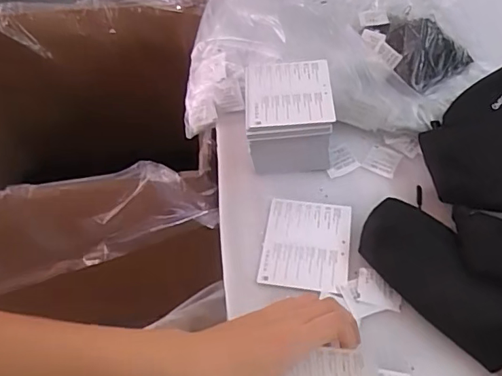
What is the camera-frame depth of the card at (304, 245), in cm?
49.8
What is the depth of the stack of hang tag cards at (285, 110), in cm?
55.1
